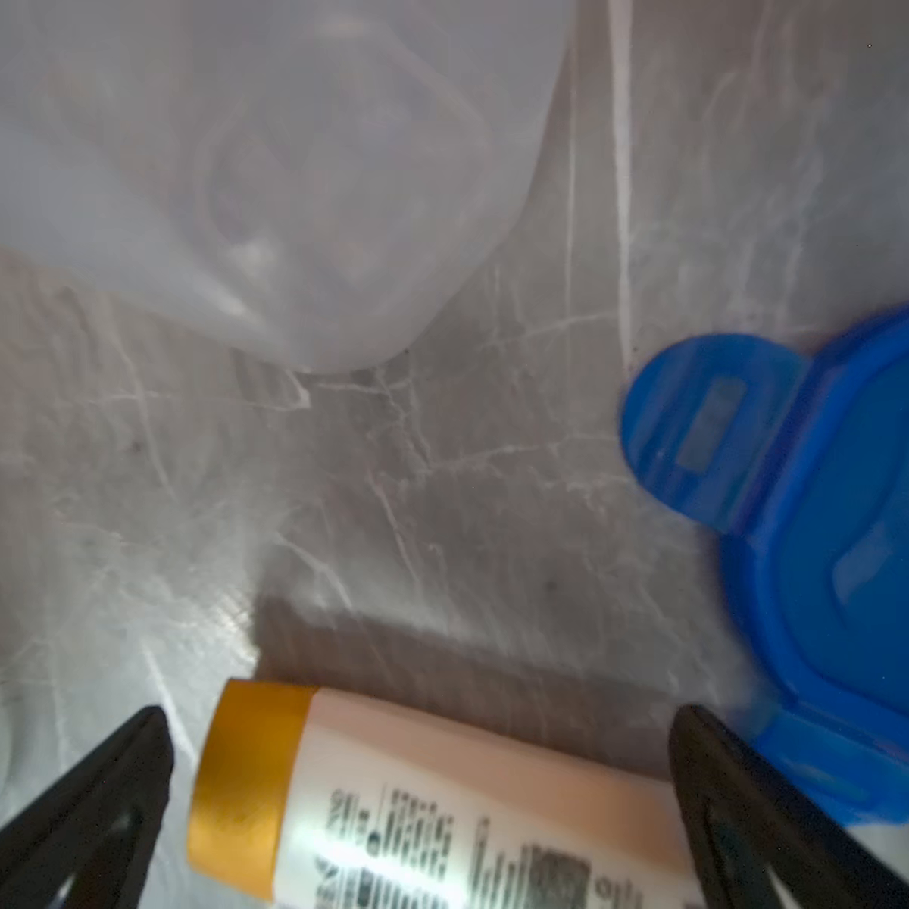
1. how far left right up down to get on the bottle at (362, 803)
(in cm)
left: 1.1 centimetres; down: 1.0 centimetres
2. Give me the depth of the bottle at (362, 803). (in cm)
9.4 centimetres
